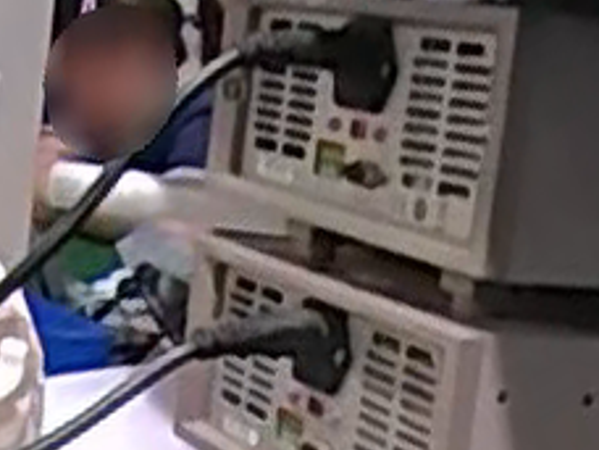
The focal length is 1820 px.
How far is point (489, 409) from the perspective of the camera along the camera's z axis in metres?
0.61

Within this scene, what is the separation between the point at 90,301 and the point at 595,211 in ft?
3.59

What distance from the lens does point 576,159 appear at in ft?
1.96

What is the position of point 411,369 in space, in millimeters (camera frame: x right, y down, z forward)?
(40, 52, 652)

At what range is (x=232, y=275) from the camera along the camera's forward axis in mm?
781

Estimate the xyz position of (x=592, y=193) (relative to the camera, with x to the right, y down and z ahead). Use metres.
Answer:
(0.098, -0.011, 0.609)

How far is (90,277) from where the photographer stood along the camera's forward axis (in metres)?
1.69

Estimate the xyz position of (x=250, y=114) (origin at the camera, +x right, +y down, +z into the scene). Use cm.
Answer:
(-2.1, -4.7, 77.4)

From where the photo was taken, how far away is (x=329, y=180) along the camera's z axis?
0.72 metres

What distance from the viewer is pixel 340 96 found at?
0.69m

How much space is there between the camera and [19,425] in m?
0.72

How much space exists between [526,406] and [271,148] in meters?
0.20

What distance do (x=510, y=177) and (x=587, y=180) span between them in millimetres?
32

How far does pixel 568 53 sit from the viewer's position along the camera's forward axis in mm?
577

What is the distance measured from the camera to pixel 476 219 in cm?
61.0

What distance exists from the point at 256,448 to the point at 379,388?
9.6 cm
